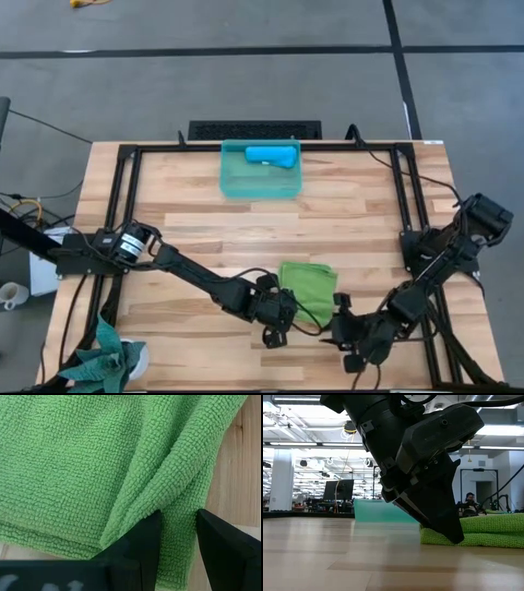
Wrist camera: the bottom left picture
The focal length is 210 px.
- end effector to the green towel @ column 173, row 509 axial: 0.006 meters
